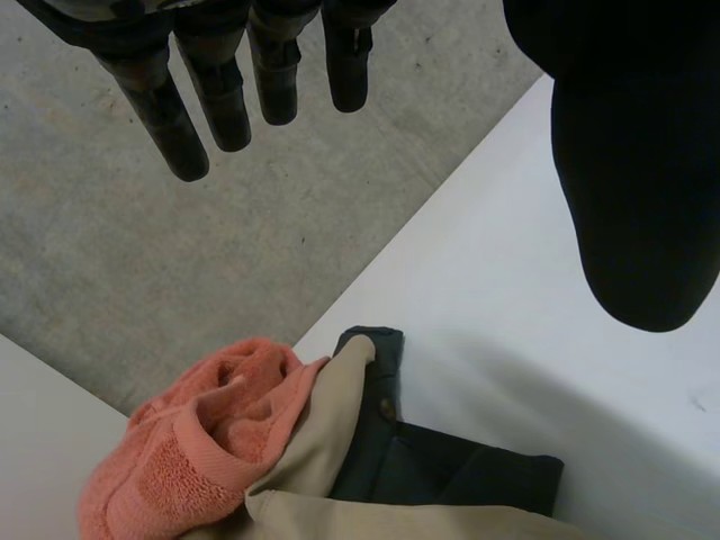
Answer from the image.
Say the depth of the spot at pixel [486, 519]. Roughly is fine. 18 cm
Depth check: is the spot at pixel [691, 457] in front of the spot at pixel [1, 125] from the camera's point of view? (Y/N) Y
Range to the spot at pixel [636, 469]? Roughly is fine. 19 cm
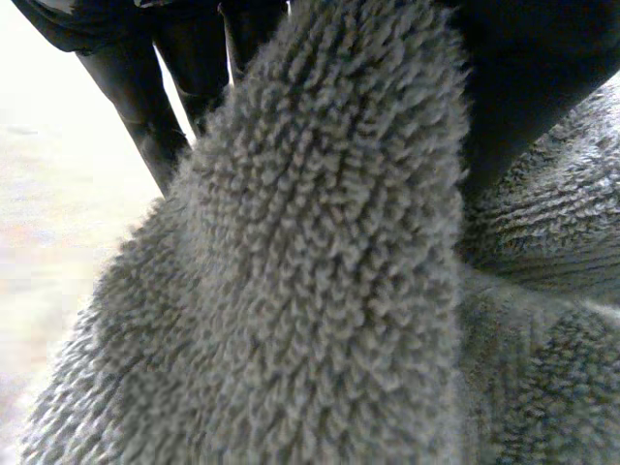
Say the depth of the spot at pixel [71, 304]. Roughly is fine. 57 cm
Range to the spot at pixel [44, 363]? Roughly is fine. 54 cm
